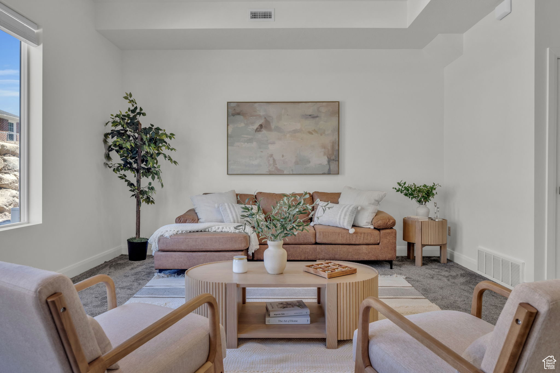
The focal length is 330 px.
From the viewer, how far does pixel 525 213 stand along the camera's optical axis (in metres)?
3.07

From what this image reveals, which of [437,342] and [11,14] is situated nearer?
[437,342]

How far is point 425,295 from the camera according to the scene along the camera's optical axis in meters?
2.99

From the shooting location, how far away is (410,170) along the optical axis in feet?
15.7

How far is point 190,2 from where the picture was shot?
4105 millimetres

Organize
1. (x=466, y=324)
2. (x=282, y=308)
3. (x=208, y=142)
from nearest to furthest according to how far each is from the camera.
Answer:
(x=466, y=324) < (x=282, y=308) < (x=208, y=142)

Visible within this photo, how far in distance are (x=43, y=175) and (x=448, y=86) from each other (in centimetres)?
504

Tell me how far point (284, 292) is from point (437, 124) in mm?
3340

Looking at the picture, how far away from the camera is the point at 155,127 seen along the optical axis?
483cm

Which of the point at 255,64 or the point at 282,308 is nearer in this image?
the point at 282,308

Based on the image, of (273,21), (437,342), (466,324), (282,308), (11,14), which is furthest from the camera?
(273,21)

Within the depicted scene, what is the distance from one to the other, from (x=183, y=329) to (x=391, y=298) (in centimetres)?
210

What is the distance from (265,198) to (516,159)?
2803 mm

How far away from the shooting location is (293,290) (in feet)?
10.5

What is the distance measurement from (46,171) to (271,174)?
2657 millimetres

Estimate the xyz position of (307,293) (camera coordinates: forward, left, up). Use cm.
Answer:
(315, -26, -101)

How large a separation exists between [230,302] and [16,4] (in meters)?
3.17

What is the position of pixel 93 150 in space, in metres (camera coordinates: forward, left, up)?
(4.08, 2.28, 0.44)

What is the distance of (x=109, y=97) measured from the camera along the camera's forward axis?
4484mm

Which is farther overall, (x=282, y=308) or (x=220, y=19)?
(x=220, y=19)

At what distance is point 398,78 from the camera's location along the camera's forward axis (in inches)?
189

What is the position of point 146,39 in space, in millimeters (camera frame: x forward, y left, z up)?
(4438, 1774, 1964)

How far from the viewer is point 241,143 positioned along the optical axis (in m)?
4.79
